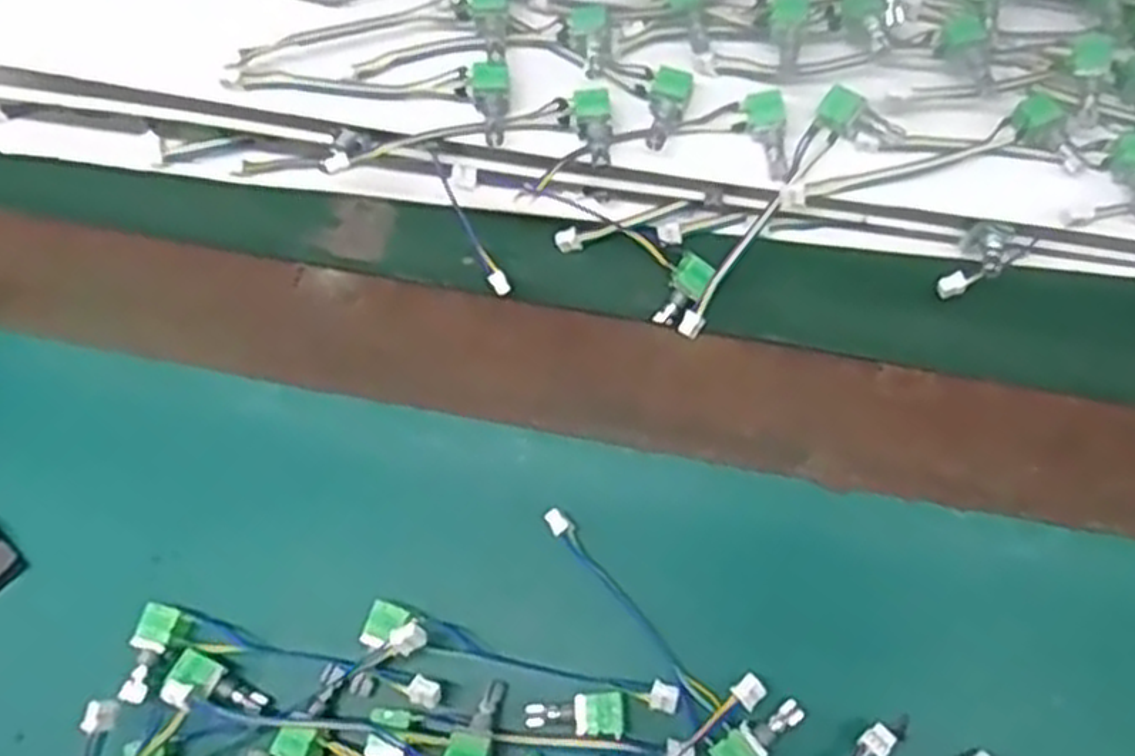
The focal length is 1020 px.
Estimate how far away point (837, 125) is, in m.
0.331
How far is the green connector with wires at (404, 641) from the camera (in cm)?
30.1
